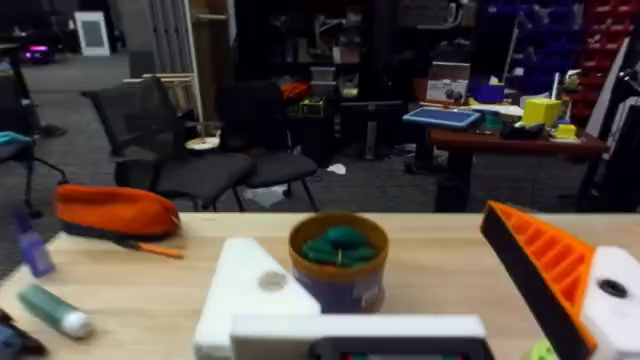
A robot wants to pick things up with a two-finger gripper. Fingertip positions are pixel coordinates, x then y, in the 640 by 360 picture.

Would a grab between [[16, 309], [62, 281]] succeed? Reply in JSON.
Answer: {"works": false, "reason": "off_balance"}

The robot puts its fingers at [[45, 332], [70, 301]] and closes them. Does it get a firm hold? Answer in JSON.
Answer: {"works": true}

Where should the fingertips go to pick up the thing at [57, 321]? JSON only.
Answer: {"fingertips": [[35, 327], [74, 303]]}

